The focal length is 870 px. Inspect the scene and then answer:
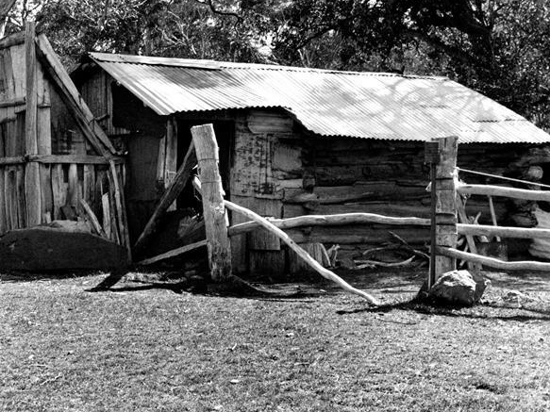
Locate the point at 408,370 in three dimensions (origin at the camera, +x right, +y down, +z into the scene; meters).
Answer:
(0.93, 1.14, 5.98)

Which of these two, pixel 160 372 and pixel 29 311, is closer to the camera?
pixel 160 372

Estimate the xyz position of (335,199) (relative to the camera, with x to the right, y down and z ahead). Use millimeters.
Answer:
(868, -95, 12470)

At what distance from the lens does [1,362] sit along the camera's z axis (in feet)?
20.2

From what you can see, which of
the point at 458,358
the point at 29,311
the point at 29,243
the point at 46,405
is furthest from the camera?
the point at 29,243

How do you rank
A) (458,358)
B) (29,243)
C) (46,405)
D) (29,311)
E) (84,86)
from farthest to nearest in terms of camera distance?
(84,86) > (29,243) > (29,311) > (458,358) > (46,405)

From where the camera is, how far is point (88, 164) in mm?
11951

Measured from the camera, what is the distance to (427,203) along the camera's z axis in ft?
43.0

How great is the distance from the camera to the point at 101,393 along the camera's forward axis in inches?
216

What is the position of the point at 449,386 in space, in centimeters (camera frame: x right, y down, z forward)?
(115, 119, 568)

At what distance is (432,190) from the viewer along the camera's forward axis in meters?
8.63

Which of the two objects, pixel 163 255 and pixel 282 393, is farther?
pixel 163 255

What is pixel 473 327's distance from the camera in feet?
24.0

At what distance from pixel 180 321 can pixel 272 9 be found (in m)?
9.94

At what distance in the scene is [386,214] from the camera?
1286cm

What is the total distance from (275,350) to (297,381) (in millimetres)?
750

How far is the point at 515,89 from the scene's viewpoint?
15.1 m

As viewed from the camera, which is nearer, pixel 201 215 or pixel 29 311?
pixel 29 311

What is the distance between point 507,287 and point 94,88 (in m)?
6.60

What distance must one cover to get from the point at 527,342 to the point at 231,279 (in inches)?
142

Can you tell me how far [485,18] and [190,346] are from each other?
9.83 meters

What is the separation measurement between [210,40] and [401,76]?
563 centimetres

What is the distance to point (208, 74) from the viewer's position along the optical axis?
12.6 m
